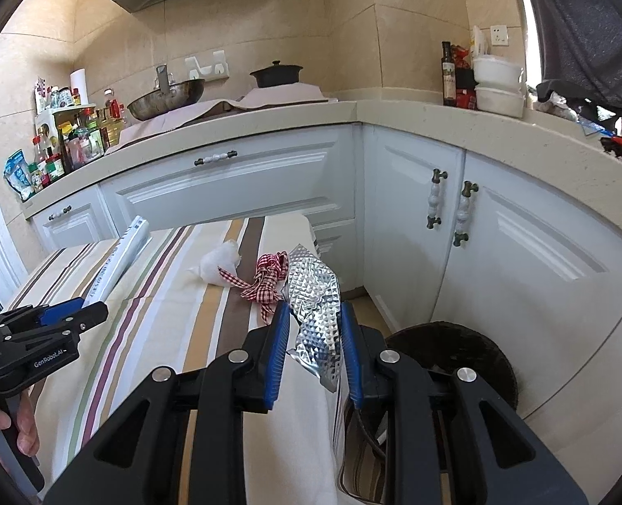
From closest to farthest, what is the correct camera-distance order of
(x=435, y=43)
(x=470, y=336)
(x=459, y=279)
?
(x=470, y=336) < (x=459, y=279) < (x=435, y=43)

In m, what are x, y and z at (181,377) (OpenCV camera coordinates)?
(-0.044, 0.043, 0.071)

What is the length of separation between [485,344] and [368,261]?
1.894ft

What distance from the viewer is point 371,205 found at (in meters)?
0.770

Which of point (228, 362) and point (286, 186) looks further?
point (286, 186)

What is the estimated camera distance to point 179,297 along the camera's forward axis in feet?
0.923

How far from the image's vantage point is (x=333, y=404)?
0.176 metres

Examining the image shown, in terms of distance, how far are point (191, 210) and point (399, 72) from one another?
802 mm

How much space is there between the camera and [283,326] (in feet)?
0.332

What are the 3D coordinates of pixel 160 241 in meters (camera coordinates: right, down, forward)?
(-0.281, -0.018, 0.416)

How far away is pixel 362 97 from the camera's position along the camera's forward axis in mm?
811

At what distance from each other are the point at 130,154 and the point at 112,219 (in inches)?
9.01

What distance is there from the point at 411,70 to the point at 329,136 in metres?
0.406

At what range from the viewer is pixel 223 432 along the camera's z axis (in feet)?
0.158

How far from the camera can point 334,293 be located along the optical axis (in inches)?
4.91

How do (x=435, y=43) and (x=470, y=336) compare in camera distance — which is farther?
(x=435, y=43)

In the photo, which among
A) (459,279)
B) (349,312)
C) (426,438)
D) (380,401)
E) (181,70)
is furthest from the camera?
(181,70)

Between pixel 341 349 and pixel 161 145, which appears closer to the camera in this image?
pixel 341 349

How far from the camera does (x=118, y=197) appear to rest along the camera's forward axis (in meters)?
0.594

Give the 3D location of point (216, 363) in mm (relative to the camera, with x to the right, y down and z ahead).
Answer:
(-31, 36, 73)

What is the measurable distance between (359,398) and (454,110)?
15.83 inches

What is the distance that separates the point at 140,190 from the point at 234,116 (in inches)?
13.76

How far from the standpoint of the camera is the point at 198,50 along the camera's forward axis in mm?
811
